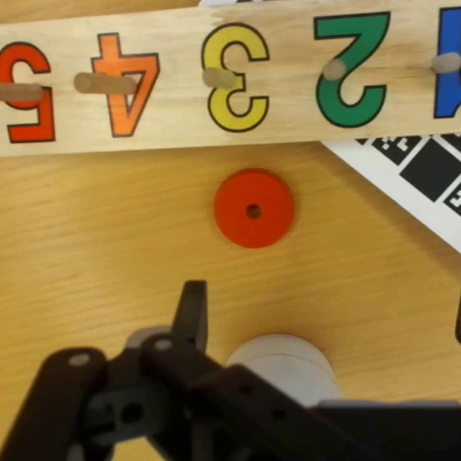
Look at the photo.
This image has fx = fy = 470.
What width must the gripper clear to close on the red token located at [253, 195]?
~3.7 centimetres

What is the distance between the camera and the numbered peg board located at [283, 77]?
~18.4 centimetres

Now find how far the numbered peg board located at [283, 77] is from the red token located at [253, 195].
~5.3 centimetres

